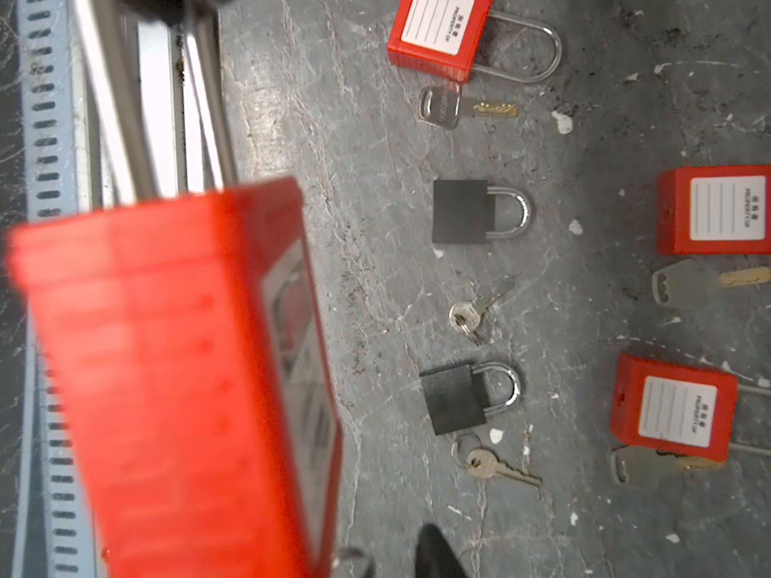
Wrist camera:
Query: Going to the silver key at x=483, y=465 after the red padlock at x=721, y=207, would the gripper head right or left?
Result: left
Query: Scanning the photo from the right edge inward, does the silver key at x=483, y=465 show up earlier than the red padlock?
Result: no
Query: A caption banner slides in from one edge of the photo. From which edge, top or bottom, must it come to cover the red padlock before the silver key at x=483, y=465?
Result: top
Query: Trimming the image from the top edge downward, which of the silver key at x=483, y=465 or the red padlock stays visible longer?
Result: the silver key
